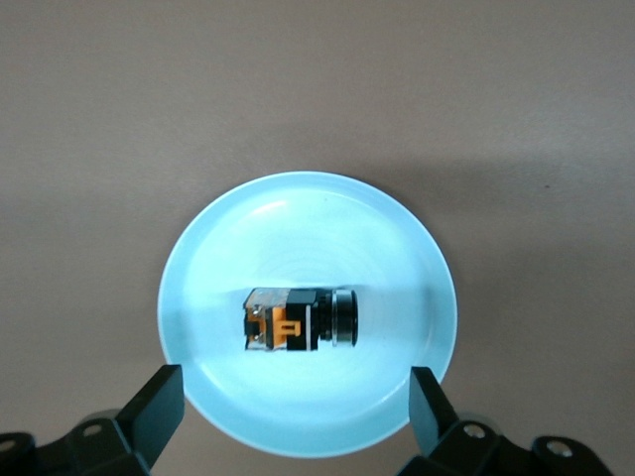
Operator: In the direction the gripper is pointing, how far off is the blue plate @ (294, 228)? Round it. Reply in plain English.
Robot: Around 8 cm forward.
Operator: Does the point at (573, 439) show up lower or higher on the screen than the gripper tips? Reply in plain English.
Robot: In the photo, the point at (573, 439) appears lower than the gripper tips.
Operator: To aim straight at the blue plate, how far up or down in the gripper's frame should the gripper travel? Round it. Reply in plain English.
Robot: About 6 cm up.
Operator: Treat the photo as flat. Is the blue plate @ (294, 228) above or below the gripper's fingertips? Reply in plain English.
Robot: In the photo, the blue plate @ (294, 228) is above the gripper's fingertips.
